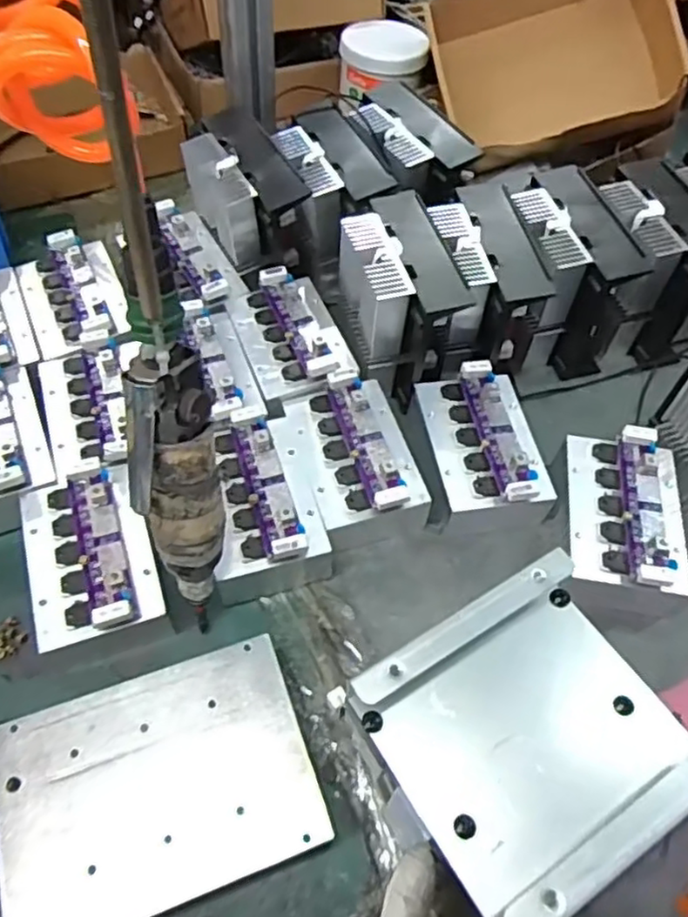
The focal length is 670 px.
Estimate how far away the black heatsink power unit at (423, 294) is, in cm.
55.2
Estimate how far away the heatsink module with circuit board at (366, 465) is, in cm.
51.4
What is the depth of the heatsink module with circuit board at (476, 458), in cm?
52.6
